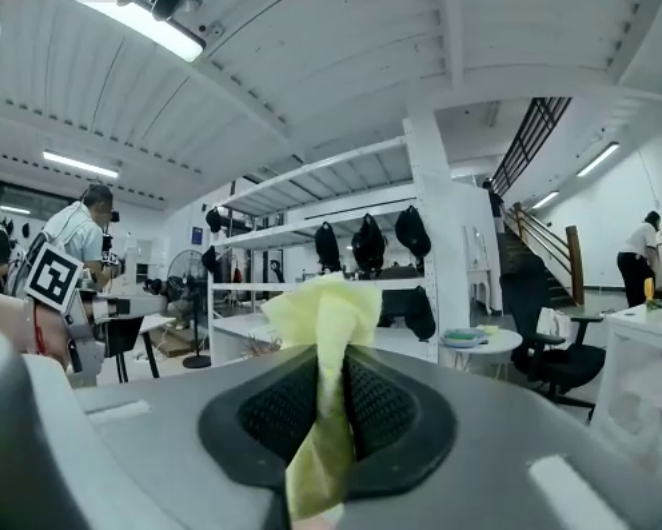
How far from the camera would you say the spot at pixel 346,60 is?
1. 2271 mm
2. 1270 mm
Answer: 2
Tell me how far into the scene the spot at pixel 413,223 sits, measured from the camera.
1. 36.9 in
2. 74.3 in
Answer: 1
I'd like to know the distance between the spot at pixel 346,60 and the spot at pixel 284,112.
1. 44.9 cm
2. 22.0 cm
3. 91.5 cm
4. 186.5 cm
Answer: 3
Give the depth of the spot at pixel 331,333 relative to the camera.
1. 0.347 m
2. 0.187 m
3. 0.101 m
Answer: 3
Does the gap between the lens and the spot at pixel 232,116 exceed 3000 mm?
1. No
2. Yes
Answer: 1
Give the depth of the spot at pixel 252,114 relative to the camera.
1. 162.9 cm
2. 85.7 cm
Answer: 1
